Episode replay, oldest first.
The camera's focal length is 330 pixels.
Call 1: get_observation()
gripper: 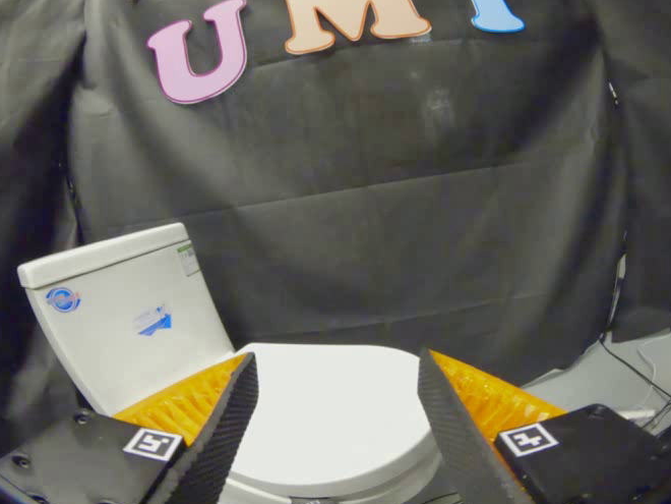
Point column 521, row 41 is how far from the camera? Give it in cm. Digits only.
55.3
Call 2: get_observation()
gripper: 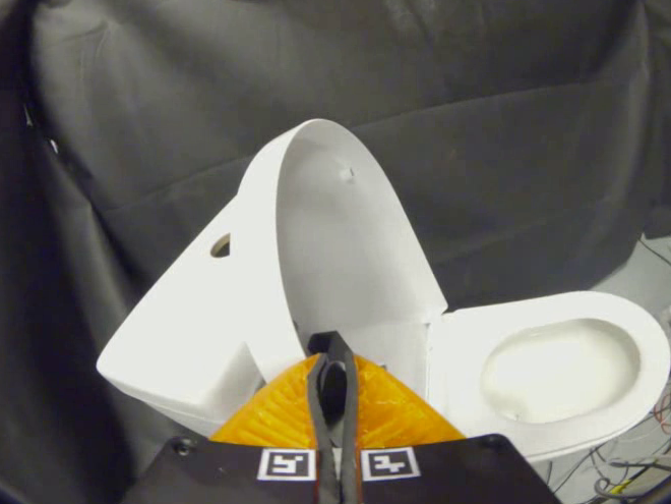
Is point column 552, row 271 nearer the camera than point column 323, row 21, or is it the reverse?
point column 323, row 21
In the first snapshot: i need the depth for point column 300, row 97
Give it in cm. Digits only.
64.4
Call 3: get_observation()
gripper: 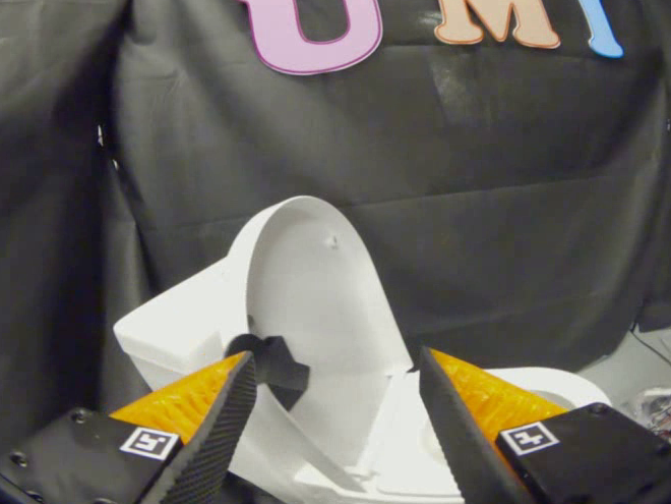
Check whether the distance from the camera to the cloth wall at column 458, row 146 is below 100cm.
yep
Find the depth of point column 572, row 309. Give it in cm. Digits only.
75.2
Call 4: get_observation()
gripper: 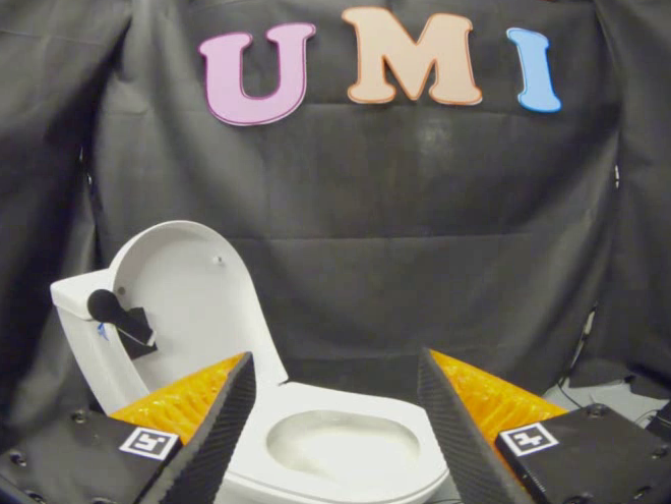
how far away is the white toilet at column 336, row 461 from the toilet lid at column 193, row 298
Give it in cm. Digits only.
42.6
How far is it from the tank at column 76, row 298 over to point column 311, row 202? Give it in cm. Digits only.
55.7
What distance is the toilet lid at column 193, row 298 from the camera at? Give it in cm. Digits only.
54.6
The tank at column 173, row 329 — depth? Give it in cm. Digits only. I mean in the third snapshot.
25.1
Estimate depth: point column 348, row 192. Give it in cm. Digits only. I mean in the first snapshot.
70.7
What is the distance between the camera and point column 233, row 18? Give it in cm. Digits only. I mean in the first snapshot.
57.0
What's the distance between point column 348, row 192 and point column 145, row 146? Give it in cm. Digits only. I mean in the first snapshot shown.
52.7
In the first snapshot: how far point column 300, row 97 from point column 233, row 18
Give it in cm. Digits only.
30.4
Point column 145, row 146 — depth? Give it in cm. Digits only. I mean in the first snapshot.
69.8
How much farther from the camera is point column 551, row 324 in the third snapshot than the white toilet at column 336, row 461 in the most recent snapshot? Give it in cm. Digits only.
27.8
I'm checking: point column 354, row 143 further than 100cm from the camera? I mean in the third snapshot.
nope
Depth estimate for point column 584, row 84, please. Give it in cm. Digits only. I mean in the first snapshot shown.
58.1
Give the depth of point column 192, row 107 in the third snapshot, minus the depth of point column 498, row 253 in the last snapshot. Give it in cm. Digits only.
-22.1
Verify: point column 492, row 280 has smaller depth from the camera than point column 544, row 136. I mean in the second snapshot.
nope
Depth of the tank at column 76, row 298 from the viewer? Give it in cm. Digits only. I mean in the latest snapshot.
34.0
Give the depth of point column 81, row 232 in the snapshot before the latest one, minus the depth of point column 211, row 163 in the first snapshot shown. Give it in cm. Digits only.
-23.3
